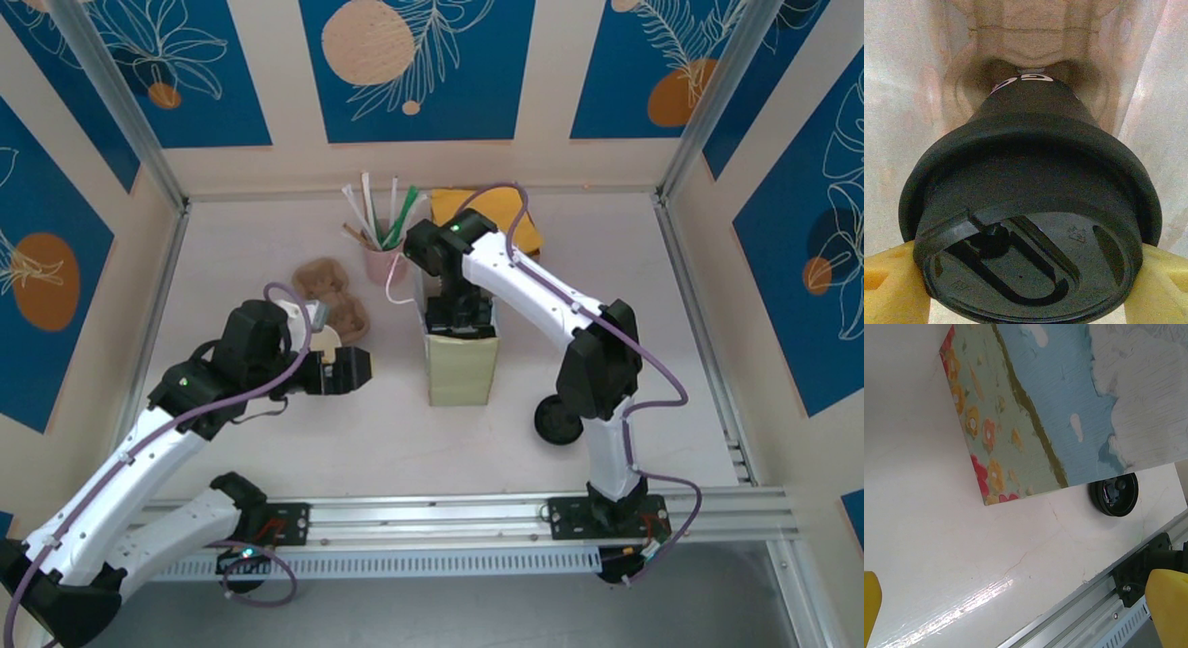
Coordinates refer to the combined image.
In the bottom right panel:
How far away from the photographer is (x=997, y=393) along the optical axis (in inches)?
9.53

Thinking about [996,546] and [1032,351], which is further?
[996,546]

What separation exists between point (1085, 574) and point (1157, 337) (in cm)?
35.9

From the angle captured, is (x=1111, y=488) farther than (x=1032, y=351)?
Yes

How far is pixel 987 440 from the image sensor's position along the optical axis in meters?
0.282

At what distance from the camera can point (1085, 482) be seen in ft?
0.623

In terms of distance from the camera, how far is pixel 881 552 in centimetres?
25.5

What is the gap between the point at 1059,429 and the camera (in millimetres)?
196

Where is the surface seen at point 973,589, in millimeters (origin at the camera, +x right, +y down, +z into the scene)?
(-62, 121, 307)

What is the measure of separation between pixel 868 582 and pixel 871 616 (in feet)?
0.041

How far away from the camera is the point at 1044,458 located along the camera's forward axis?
8.47 inches

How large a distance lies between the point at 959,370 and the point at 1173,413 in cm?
23.3

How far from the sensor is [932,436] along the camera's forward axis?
30.7 centimetres

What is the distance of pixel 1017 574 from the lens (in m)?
0.348

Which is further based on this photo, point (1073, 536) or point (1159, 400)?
point (1073, 536)

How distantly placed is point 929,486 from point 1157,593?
259 mm

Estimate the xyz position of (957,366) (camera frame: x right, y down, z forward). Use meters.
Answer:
(-0.076, -0.135, 0.292)
